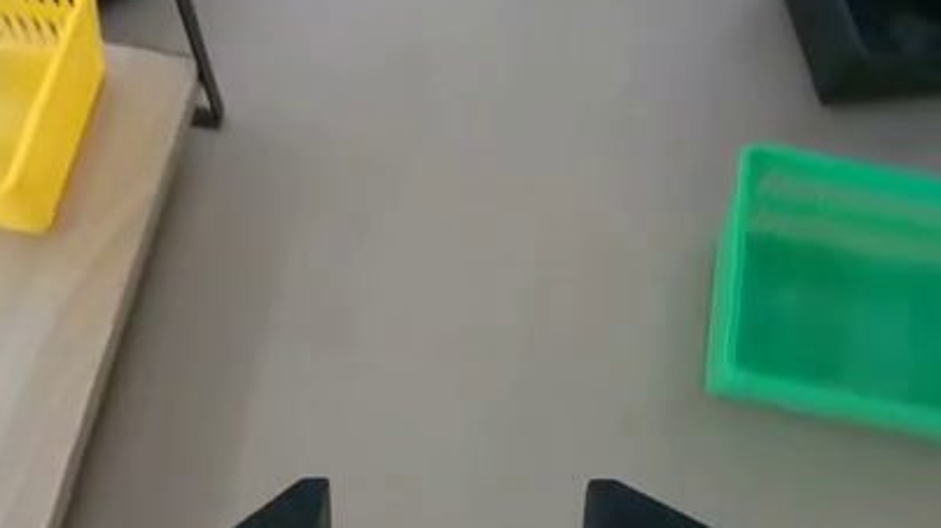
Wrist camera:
Looking across the image horizontally, which side of the green basket seen at (x=900, y=297) are the gripper fingers on?
a) left
b) right
a
Say the robot moves its gripper 8 in forward in the direction it's pointing. Would the fingertips end up past where they'd be level with the green basket seen at (x=900, y=297)?
a) No
b) Yes
a
